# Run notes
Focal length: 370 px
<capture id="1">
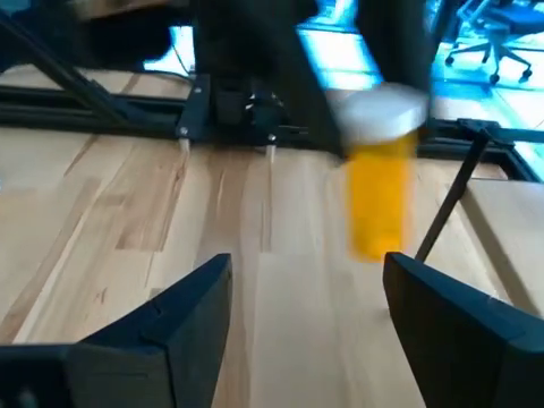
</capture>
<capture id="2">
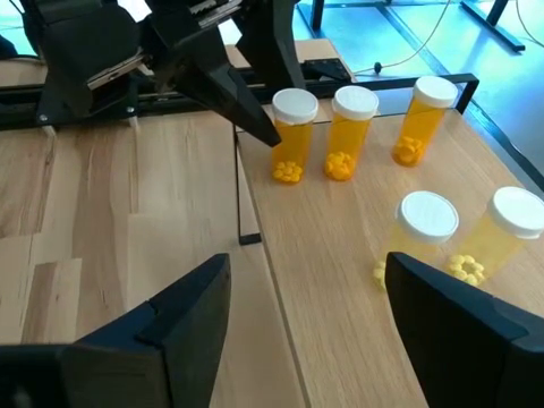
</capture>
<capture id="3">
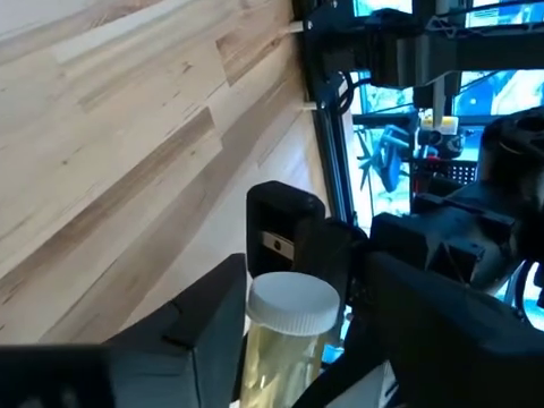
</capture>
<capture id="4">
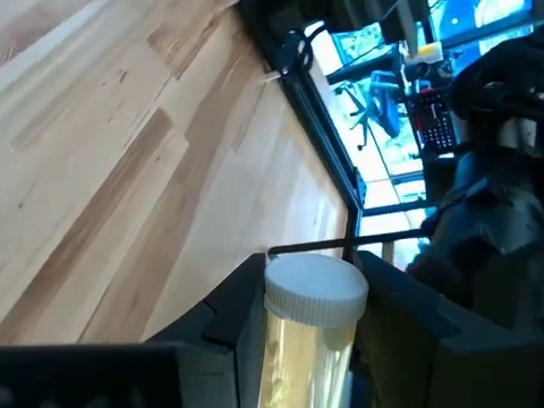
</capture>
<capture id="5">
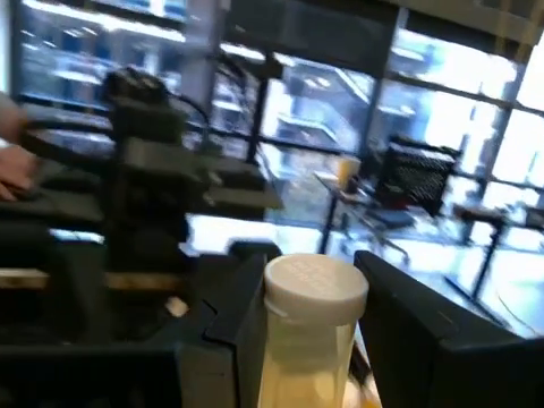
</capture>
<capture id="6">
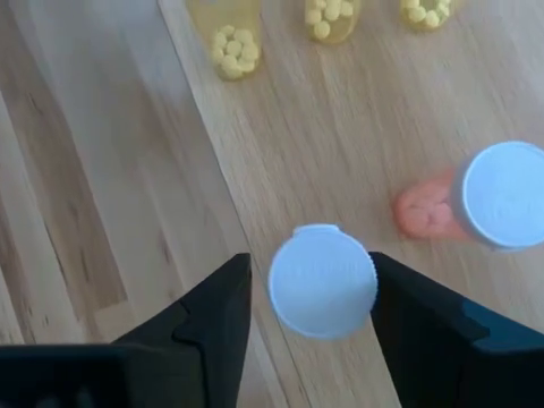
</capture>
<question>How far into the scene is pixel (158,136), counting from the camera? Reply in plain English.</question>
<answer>Seen from the camera, pixel (158,136) lies at a depth of 12.0 in.</answer>
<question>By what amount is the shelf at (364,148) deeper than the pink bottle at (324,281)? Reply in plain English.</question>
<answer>The additional distance from the camera to the shelf at (364,148), beyond the pink bottle at (324,281), is 2.7 in.</answer>
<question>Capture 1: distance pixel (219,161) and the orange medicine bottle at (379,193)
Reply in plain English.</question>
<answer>The straight-line distance between pixel (219,161) and the orange medicine bottle at (379,193) is 13.3 in.</answer>
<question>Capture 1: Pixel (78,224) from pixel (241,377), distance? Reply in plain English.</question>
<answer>Going straight from pixel (78,224) to pixel (241,377) covers 8.5 in.</answer>
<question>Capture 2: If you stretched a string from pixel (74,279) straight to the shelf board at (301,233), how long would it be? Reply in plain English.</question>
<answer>Measured point to point, pixel (74,279) and the shelf board at (301,233) are 9.9 in apart.</answer>
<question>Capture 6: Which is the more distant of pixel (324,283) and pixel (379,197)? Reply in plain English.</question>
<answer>Out of pixel (324,283) and pixel (379,197), the one further from the camera is pixel (379,197).</answer>
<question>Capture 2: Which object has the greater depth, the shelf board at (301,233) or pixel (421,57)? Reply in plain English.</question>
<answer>Comparing pixel (421,57) and the shelf board at (301,233), the more distant object is pixel (421,57).</answer>
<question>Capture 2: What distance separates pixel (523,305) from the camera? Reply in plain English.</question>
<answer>Pixel (523,305) sits 8.2 in from the camera.</answer>
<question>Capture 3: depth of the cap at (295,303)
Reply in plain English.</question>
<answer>Looking through the camera, the cap at (295,303) is about 4.5 in away.</answer>
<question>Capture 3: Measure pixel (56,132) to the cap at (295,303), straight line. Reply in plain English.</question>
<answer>The straight-line distance between pixel (56,132) and the cap at (295,303) is 7.0 in.</answer>
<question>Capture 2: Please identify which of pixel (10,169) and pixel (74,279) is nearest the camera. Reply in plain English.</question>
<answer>Of pixel (10,169) and pixel (74,279), the lower depth value goes to pixel (74,279).</answer>
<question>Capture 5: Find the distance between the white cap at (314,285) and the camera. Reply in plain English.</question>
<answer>The white cap at (314,285) has a depth from the camera of 3.2 in.</answer>
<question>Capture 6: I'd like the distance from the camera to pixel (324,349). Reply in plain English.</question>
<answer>Seen from the camera, pixel (324,349) lies at a depth of 5.7 in.</answer>
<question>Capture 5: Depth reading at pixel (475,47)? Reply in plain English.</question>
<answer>By my estimate, pixel (475,47) is 137.9 in from the camera.</answer>
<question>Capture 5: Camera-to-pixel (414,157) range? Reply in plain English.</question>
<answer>In camera coordinates, pixel (414,157) has a depth of 83.5 in.</answer>
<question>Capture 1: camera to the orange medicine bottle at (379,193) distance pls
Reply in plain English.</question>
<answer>The z-distance from the camera to the orange medicine bottle at (379,193) is 5.0 in.</answer>
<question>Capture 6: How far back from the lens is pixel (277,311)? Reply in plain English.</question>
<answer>Along the camera's viewing axis, pixel (277,311) is 3.4 in out.</answer>
